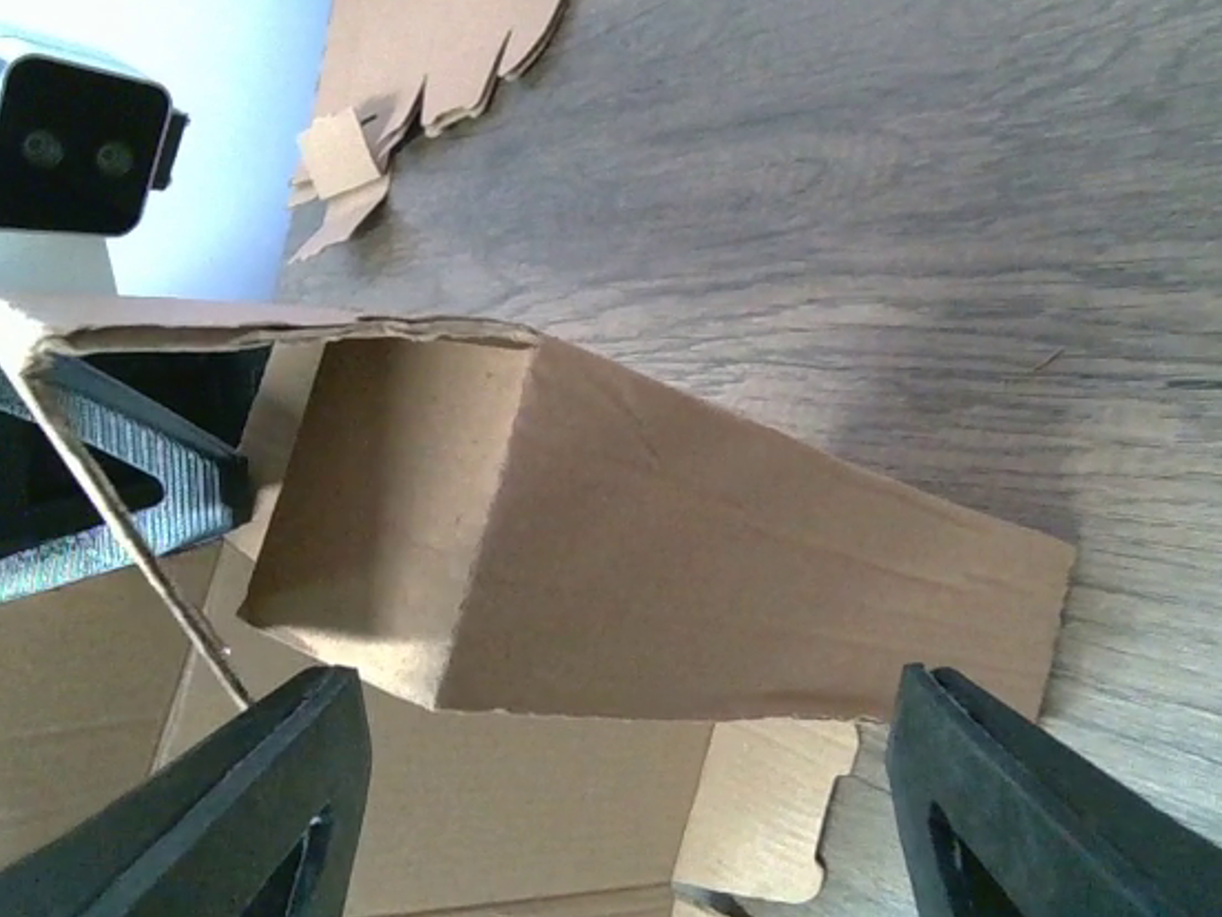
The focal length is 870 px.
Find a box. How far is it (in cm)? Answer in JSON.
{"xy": [430, 554], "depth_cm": 11.5}
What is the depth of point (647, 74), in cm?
40.5
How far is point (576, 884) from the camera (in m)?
0.261
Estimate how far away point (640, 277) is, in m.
0.379
